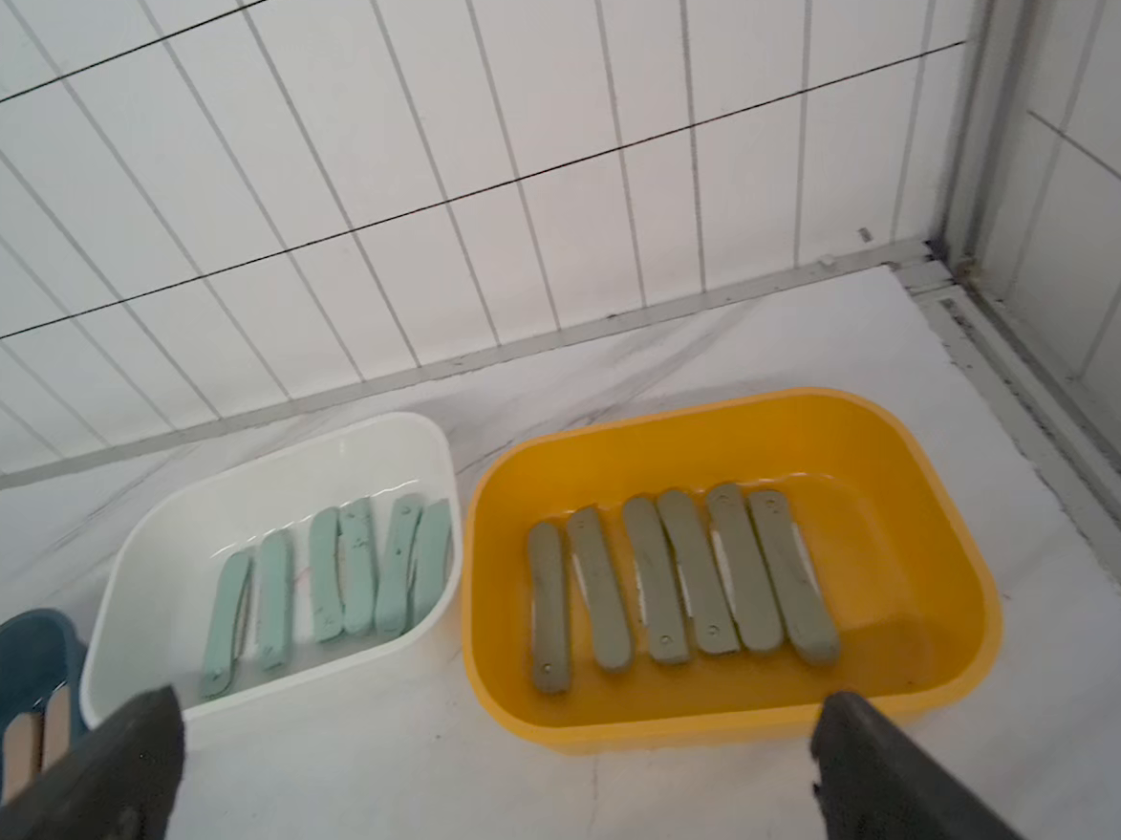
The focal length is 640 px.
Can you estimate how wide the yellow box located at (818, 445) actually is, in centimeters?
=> roughly 16.6cm
